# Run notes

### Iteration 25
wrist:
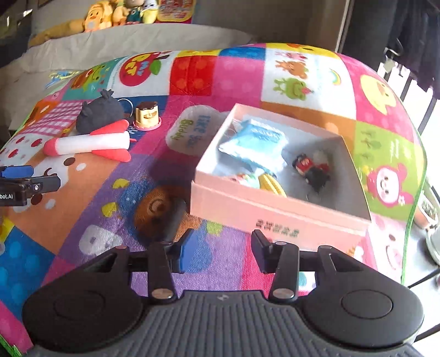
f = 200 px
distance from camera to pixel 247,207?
approx. 20.2cm
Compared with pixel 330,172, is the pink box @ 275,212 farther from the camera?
nope
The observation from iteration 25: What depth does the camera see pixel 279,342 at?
approx. 3.7cm
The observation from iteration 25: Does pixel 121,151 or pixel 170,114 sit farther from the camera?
pixel 170,114

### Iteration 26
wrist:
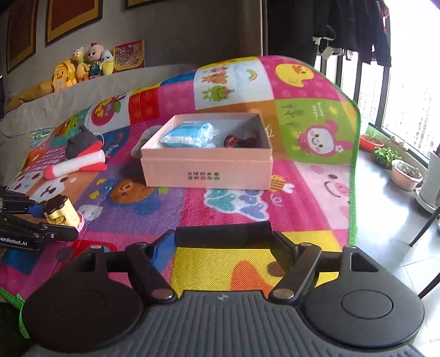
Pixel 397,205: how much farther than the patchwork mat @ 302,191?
approx. 77.9cm
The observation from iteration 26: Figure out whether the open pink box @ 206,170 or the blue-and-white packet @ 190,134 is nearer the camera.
the open pink box

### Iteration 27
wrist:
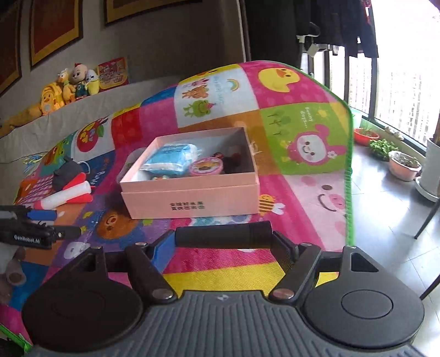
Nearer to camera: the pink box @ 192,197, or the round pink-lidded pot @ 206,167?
the pink box
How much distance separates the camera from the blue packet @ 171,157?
approx. 34.7cm
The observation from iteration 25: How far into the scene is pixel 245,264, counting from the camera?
approx. 20.3cm

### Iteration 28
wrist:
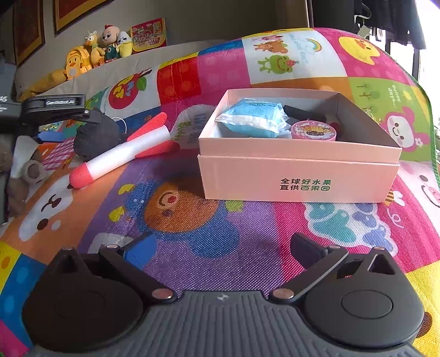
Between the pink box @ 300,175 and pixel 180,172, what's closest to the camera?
the pink box @ 300,175
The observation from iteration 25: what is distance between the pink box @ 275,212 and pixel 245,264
approx. 6.5cm
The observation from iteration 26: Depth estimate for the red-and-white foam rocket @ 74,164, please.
approx. 36.1cm
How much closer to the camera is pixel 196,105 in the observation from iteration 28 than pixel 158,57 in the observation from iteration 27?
70.2cm
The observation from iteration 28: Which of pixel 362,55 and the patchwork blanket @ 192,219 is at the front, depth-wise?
the patchwork blanket @ 192,219
